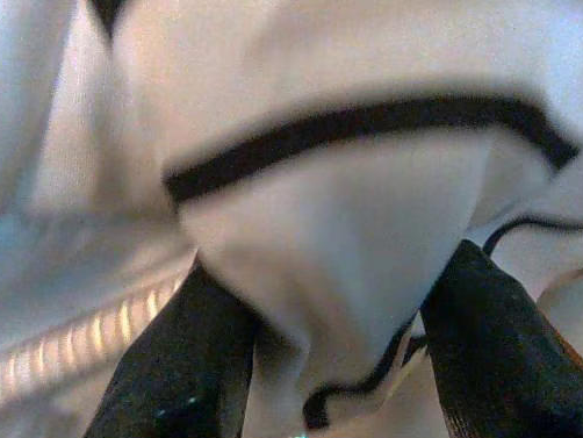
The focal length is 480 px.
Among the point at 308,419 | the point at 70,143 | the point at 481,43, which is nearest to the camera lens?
the point at 481,43

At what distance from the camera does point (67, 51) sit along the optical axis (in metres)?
0.07

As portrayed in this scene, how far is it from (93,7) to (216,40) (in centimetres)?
1.9

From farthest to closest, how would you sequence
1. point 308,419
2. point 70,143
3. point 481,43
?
1. point 308,419
2. point 70,143
3. point 481,43

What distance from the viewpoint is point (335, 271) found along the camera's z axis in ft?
0.22

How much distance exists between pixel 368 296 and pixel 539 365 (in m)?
0.02

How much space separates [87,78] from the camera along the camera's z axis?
7.5cm

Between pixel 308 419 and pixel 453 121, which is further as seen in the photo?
pixel 308 419

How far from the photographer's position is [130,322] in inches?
4.45

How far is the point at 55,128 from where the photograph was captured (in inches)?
3.04

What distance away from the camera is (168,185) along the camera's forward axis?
0.07m

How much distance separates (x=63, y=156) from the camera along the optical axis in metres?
0.08

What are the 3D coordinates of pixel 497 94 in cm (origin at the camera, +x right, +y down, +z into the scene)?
(2.7, -1.6, 6.1)

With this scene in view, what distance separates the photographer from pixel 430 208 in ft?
0.21

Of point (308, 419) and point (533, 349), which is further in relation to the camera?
point (308, 419)

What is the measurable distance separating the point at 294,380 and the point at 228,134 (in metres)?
0.05

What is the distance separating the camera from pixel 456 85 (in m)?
0.06

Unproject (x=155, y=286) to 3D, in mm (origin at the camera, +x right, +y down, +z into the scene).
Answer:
(-33, 16, 115)

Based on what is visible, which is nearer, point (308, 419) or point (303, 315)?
point (303, 315)

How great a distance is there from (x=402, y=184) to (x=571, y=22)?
0.105ft

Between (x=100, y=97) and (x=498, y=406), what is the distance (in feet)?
0.24

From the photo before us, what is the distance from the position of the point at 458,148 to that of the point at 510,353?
1.11 inches

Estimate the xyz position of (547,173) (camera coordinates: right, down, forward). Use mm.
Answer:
(40, -7, 74)
